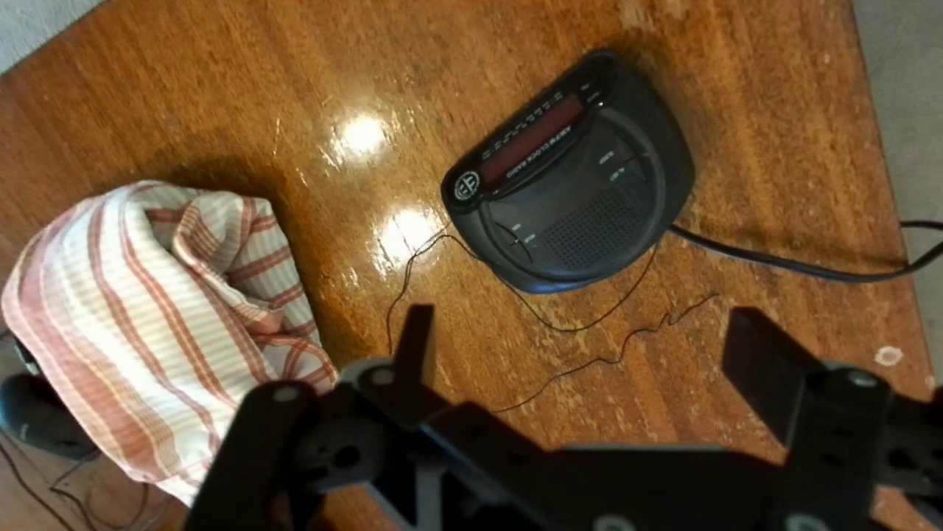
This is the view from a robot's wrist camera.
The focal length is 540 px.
Query: A puck slides from the striped cloth seen at column 158, row 310 horizontally toward the left border of the image. Will it go over the image's central vertical line?
Result: No
Query: With the camera turning rightward, would whatever is at the centre of the current view leave the shot later or earlier than the striped cloth seen at column 158, row 310?
Result: Later
